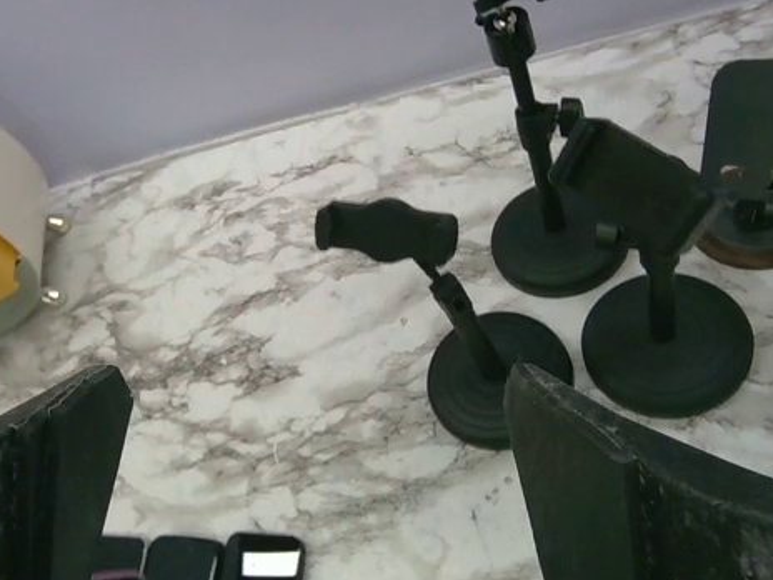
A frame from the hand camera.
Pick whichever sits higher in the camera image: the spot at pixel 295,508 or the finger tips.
The finger tips

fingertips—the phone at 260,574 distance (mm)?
412 mm

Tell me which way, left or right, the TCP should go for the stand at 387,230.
Right

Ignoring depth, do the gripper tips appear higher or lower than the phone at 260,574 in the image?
Higher

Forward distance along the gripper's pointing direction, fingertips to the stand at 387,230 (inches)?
7.2 in

